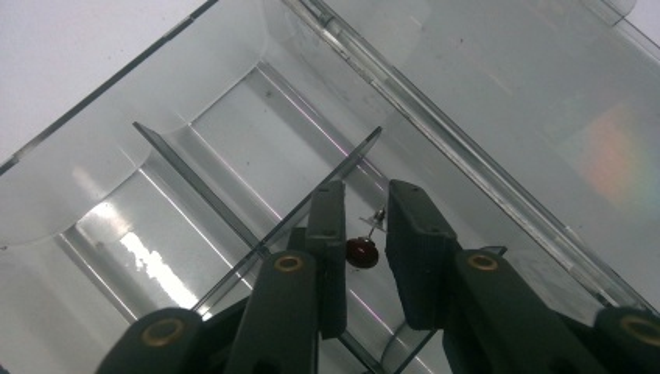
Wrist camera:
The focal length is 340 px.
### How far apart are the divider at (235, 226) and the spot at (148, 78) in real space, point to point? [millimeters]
61mm.

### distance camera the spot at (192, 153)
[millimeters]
138mm.

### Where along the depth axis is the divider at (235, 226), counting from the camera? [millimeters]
134mm.

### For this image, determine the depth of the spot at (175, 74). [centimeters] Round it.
11cm.

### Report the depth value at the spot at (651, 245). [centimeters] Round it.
14cm.

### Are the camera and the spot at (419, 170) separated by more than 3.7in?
Yes.

